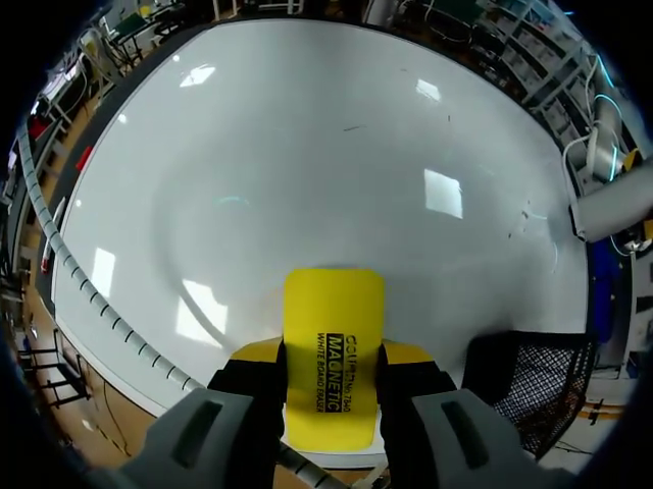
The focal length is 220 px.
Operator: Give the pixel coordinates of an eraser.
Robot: x=333, y=336
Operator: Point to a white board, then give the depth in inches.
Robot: x=307, y=152, 5.9 in
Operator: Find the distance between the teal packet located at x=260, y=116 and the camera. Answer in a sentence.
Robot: I can't see the teal packet here.
